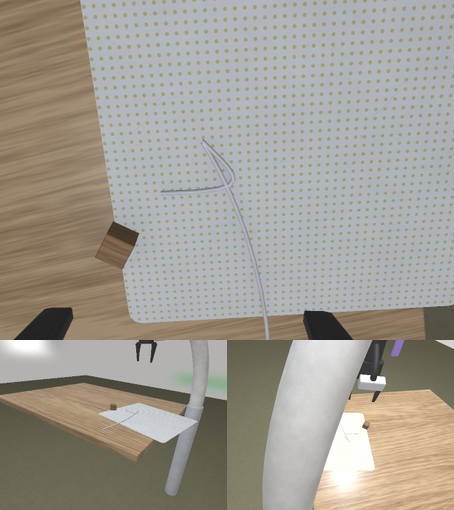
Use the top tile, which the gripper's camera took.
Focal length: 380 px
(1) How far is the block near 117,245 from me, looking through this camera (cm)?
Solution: 34.6 centimeters
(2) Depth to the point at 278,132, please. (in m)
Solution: 0.350 meters
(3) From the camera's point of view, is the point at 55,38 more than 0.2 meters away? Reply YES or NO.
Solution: YES
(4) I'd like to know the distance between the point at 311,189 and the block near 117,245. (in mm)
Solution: 191 millimeters
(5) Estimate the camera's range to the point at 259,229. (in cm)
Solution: 38.0 centimeters
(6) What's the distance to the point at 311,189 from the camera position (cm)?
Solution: 37.0 centimeters
